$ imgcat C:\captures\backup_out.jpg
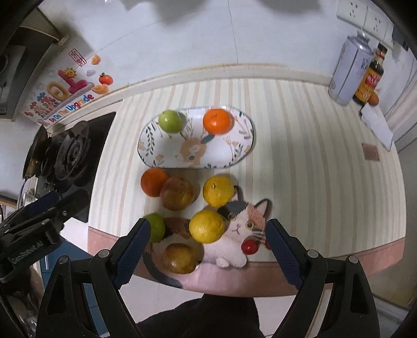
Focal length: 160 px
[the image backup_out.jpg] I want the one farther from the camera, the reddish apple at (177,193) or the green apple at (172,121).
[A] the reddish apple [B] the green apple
[B] the green apple
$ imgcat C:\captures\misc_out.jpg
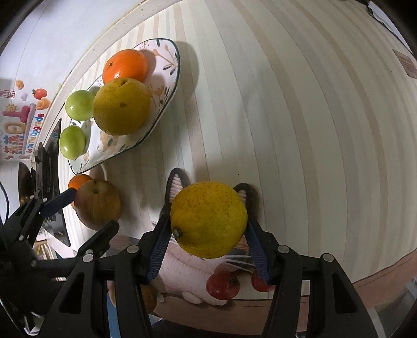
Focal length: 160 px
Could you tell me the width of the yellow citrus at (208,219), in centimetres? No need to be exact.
5 cm
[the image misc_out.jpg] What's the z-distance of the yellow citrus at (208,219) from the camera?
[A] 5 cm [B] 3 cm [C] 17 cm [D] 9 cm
[D] 9 cm
